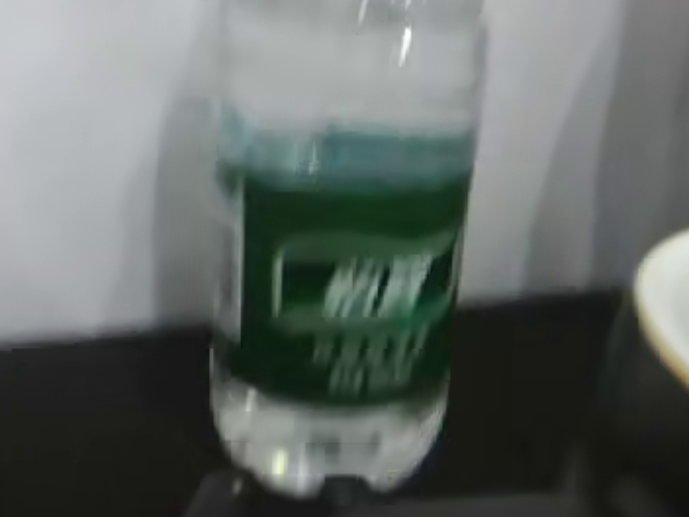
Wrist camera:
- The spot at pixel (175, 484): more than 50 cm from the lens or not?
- no
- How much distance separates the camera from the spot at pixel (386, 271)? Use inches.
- 7.7 in
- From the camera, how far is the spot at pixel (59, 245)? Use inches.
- 10.5 in
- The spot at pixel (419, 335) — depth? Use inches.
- 8.1 in
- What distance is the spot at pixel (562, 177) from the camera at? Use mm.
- 321 mm
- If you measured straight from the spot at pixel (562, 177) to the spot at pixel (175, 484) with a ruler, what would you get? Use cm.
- 17.1 cm
